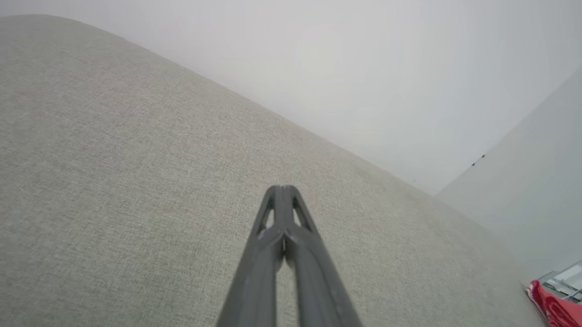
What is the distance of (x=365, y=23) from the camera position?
0.545 meters

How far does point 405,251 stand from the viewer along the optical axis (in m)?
0.339

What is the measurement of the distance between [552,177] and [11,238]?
4.135ft

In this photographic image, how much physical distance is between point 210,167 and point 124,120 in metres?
0.100

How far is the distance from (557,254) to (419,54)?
1.241m

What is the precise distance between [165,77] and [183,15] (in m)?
0.231

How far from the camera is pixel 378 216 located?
365mm

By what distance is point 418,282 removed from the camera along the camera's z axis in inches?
12.17

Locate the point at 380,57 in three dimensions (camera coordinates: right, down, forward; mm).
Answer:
(207, -246, 592)

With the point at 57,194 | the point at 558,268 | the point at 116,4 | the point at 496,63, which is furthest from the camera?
the point at 558,268

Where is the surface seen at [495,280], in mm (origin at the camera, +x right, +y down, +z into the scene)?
(330, 191, 424)

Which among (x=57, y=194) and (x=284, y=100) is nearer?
(x=57, y=194)

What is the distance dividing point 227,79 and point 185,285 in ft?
1.669

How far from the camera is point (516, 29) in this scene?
566 millimetres

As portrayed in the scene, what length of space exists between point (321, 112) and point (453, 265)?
42.8 centimetres

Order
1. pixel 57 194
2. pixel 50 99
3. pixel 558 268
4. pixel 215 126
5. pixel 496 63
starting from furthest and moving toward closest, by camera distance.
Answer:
pixel 558 268 → pixel 496 63 → pixel 215 126 → pixel 50 99 → pixel 57 194

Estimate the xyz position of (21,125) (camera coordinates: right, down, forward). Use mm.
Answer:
(-222, -31, 198)

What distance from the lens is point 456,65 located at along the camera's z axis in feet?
2.013

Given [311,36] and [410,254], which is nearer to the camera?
[410,254]

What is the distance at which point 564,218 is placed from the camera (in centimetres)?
99.3

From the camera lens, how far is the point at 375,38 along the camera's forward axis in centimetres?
56.5

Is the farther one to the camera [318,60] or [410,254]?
[318,60]

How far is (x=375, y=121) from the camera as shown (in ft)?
2.270
